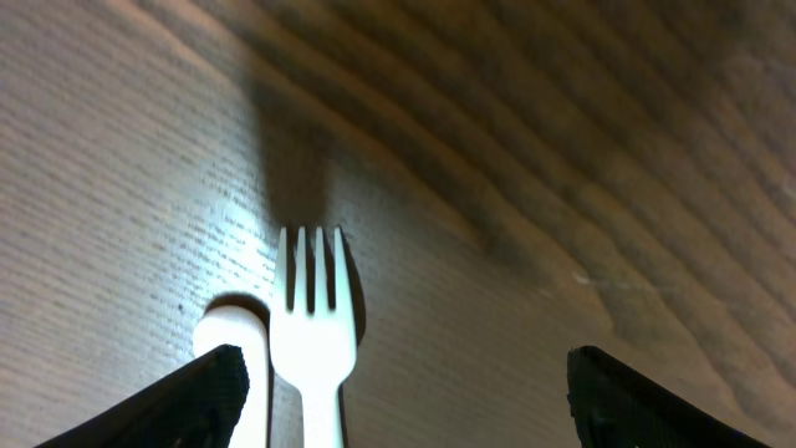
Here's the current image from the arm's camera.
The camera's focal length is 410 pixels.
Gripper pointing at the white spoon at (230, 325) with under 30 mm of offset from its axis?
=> Nope.
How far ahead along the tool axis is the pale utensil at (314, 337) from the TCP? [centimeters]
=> 3.3
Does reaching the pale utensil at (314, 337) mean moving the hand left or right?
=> left
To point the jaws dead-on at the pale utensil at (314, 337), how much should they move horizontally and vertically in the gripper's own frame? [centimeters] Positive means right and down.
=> [-2.8, 2.1]
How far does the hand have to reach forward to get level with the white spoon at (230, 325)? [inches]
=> 1.2
